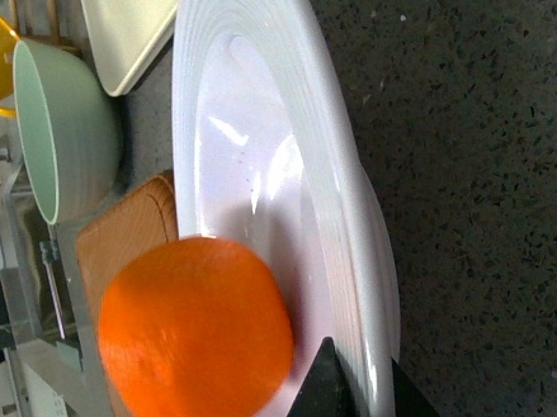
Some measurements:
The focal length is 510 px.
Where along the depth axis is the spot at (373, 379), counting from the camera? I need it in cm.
The spot at (373, 379) has a depth from the camera of 6.9cm.
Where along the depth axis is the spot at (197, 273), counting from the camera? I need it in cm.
The spot at (197, 273) has a depth from the camera of 16.7cm.
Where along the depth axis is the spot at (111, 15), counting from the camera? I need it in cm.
The spot at (111, 15) has a depth from the camera of 36.5cm.
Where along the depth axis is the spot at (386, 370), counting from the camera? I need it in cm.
The spot at (386, 370) has a depth from the camera of 6.9cm.
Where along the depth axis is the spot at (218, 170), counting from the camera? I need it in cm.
The spot at (218, 170) has a depth from the camera of 21.8cm.
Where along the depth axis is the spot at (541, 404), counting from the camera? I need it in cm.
The spot at (541, 404) has a depth from the camera of 13.1cm.
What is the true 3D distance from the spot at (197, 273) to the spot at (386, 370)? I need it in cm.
As the crow flies, the spot at (197, 273) to the spot at (386, 370) is 10.6cm.
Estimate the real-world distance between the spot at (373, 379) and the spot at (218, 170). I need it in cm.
Straight-line distance, the spot at (373, 379) to the spot at (218, 170): 15.9cm.
